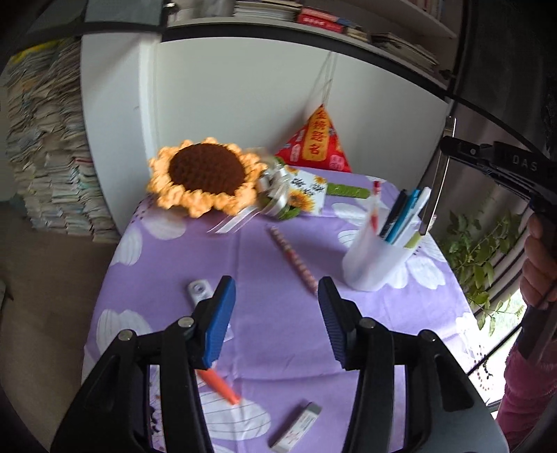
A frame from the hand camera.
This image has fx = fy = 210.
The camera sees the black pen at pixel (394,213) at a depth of 0.244 m.
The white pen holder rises 0.085 m from the table.
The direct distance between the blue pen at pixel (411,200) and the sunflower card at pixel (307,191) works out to 0.184 m.
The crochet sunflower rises 0.085 m from the table.
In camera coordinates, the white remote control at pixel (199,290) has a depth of 0.217 m.
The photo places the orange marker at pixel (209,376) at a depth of 0.158 m.
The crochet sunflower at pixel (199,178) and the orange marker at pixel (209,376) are 0.257 m apart.
